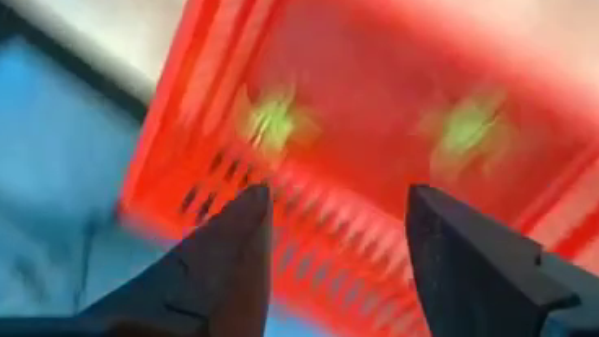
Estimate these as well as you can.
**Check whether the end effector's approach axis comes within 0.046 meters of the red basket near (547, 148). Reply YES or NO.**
NO

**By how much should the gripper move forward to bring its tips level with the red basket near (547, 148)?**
about 81 millimeters

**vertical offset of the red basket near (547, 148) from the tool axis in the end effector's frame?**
down by 24 millimeters

